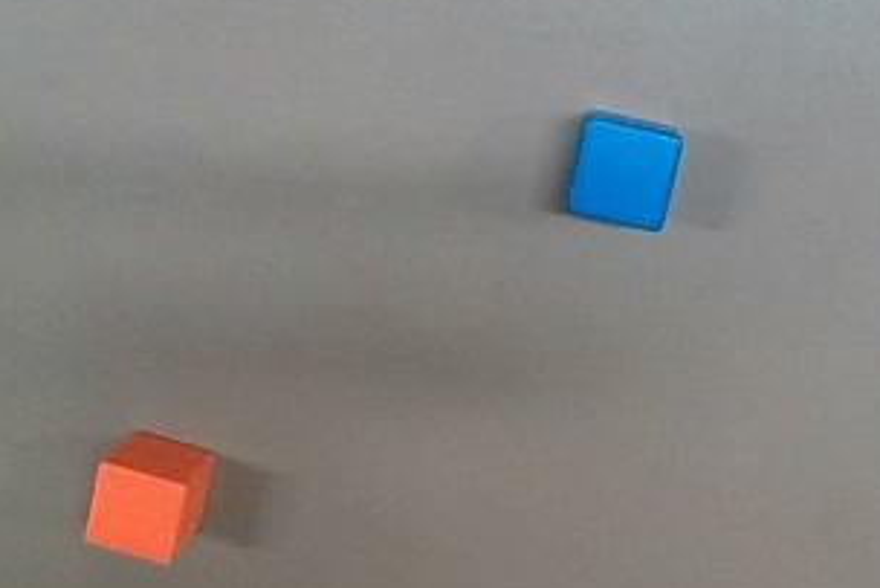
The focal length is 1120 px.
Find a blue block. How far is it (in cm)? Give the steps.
Location: (623, 183)
Endpoints: (615, 221), (637, 119)
Size in the image = √((637 − 615)² + (221 − 119)²) = 104 px
Actual size ≈ 5.2 cm
Depth = focal length × actual size ÷ size in the image = 1120 × 5.2 ÷ 104 = 56.0 cm
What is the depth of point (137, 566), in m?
0.669
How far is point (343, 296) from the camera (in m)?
0.628
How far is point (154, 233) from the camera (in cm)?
62.5
